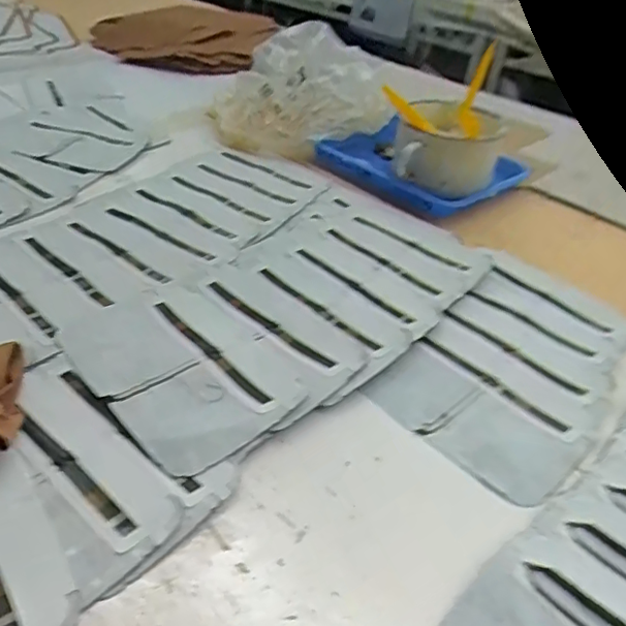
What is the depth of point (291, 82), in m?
0.81
